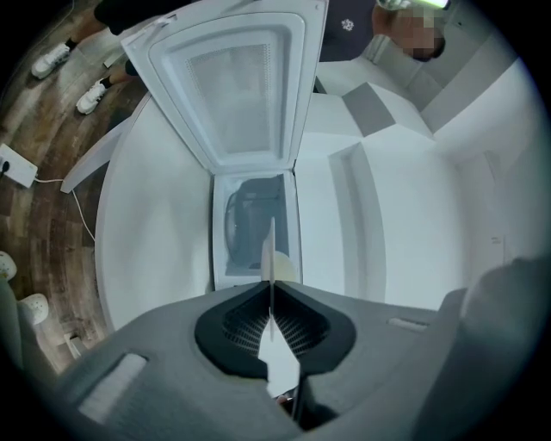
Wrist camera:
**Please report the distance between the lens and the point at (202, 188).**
328 mm

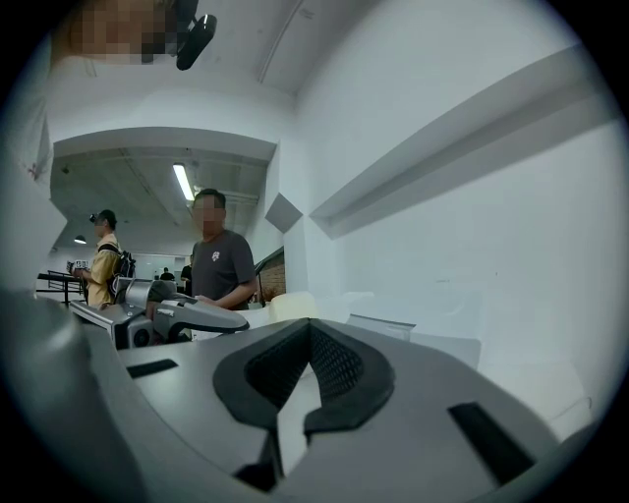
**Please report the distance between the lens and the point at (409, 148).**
402 mm

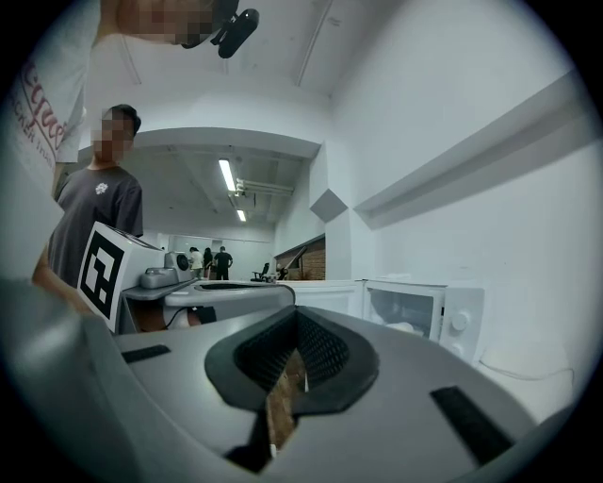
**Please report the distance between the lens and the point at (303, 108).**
1256 mm

